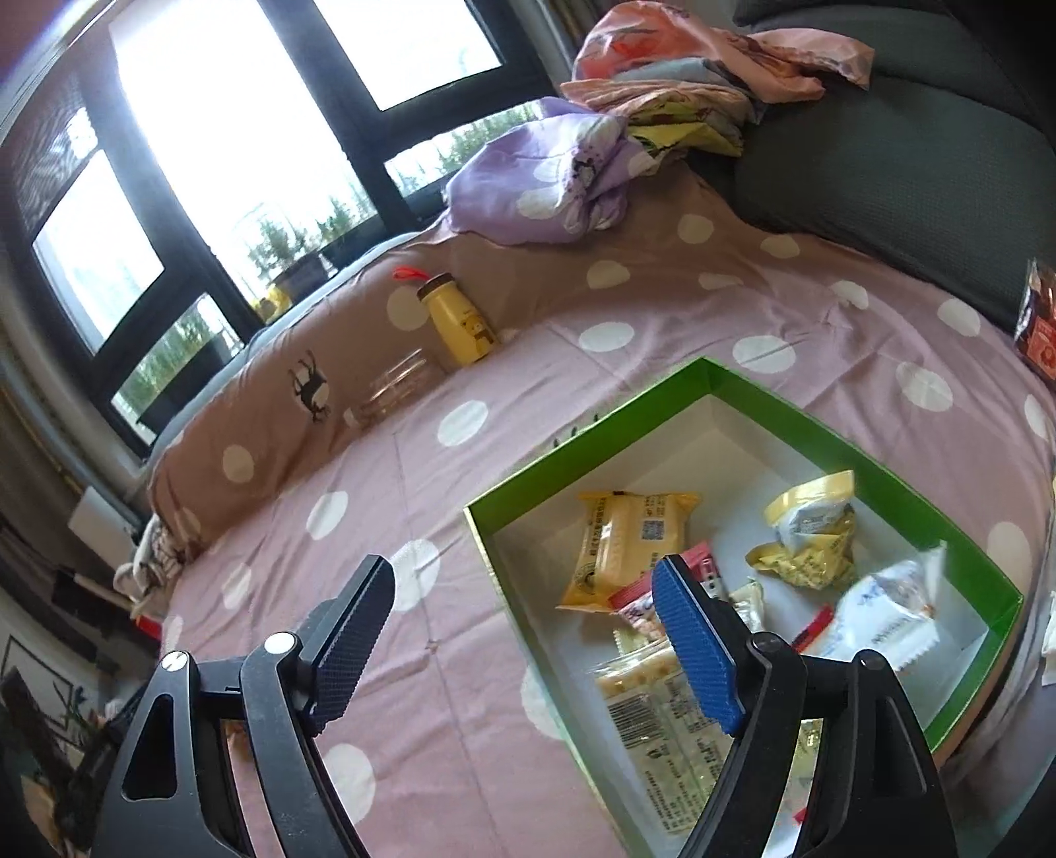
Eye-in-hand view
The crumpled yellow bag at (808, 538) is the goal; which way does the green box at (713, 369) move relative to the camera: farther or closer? closer
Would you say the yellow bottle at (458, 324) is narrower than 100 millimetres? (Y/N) Y.
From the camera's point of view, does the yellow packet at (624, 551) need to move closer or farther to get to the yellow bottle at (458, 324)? farther
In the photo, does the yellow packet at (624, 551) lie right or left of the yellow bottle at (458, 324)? right
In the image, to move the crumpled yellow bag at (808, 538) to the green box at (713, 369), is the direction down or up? up
